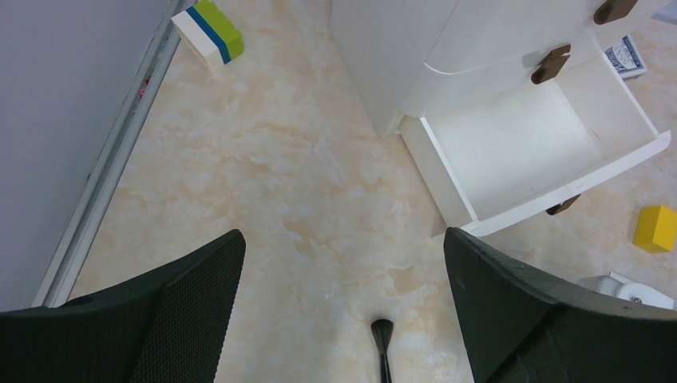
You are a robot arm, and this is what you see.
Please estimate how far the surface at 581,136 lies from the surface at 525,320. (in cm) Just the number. 44.8
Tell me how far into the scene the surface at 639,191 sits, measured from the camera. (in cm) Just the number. 43.3
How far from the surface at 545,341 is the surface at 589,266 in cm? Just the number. 41.1
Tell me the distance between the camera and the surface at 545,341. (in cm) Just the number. 7.4
